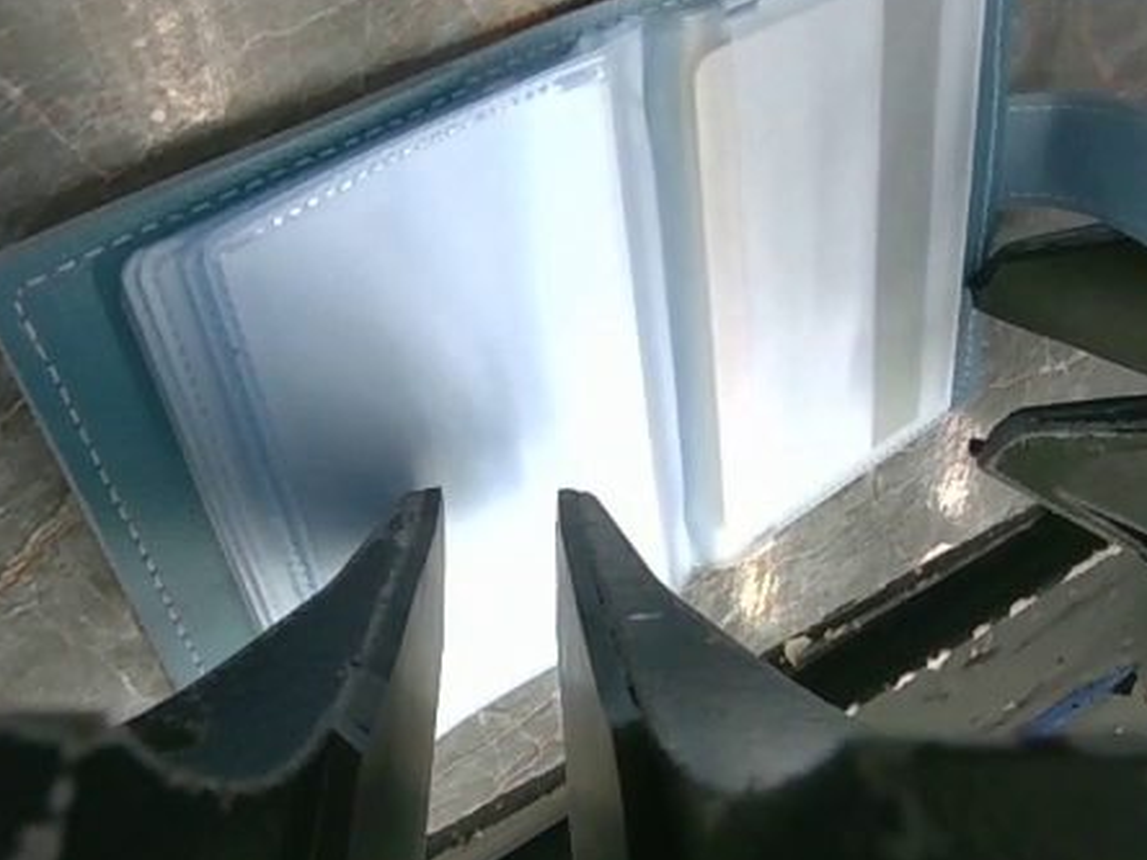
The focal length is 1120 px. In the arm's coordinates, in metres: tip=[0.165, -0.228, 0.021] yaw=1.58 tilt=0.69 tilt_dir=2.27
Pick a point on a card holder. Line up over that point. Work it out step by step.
Card holder: pixel (587, 272)
Where the gripper would land: (479, 504)
Offset right in the image ≈ 0.016 m
Offset up in the image ≈ 0.030 m
Image right, in the arm's axes = (cos(yaw), sin(yaw)) = (cos(1.58), sin(1.58)) = (-0.009, 1.000)
Image up, in the arm's axes = (-sin(yaw), cos(yaw)) = (-1.000, -0.009)
Move = offset right × image right + offset up × image up = 0.016 × (-0.009, 1.000) + 0.030 × (-1.000, -0.009) = (-0.030, 0.016) m
New position = tip + move = (0.165, -0.228) + (-0.030, 0.016) = (0.135, -0.212) m
Length of the move = √((-0.030)² + 0.016²) = 0.034 m
Already lined up (within 0.02 m)? 0.034 ≥ 0.02, so no
